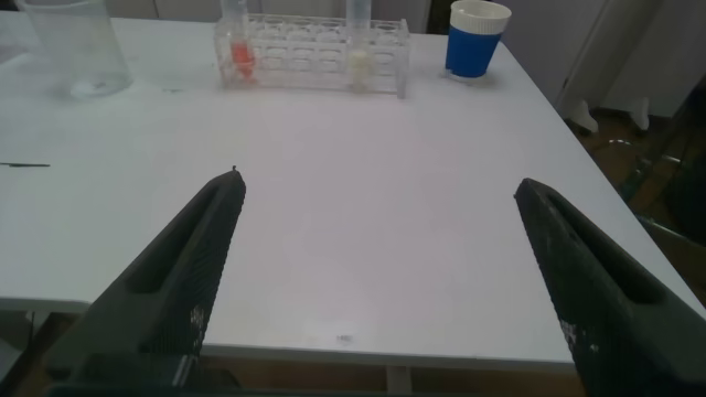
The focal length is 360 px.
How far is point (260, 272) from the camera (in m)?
0.266
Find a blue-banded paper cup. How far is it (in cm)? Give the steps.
Position in the image: (464, 64)
Edges: (449, 38), (497, 42)
Apparent size = sqrt((497 - 449)^2 + (42 - 38)^2) = 48 px
Real size ≈ 6.3 cm
Distance = focal length * real size / apparent size = 360 * 6.3 / 48 = 47.2 cm
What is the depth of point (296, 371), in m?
0.245
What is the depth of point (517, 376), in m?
0.234
